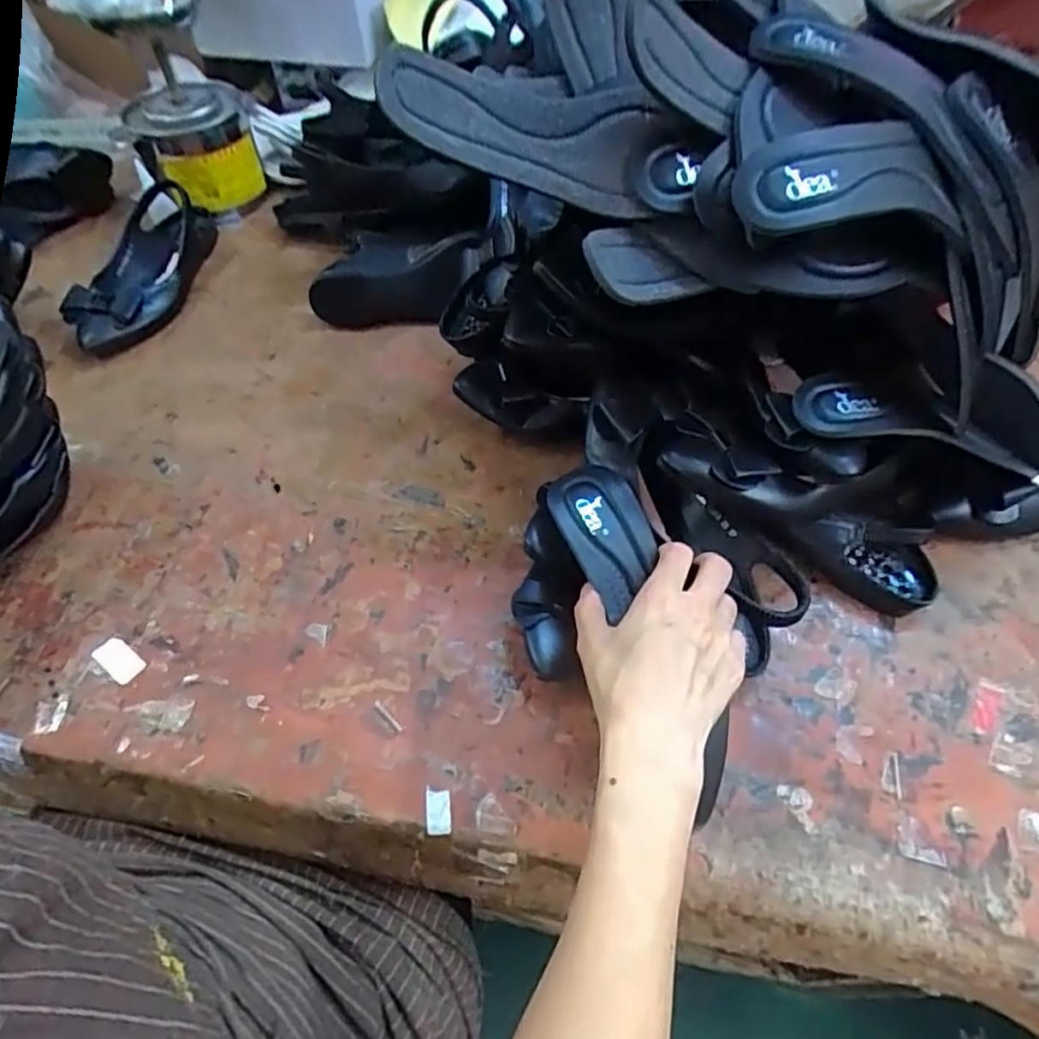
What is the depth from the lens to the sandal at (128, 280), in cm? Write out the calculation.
Edge pixels: (200, 208), (87, 355)
Real size parallel to the image plane ≈ 21.3 cm
Size in the image = √((200 - 87)² + (355 - 208)²) = 185 px
Focal length ≈ 650 px
Distance from the camera = focal length · real size / size in the image = 650 · 21.3 / 185 = 74.8 cm
